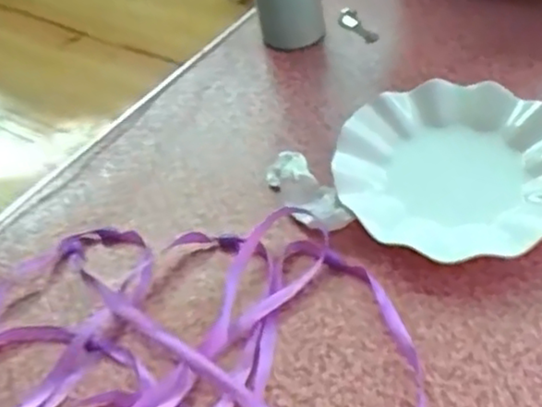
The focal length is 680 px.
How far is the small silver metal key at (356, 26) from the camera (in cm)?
71.7
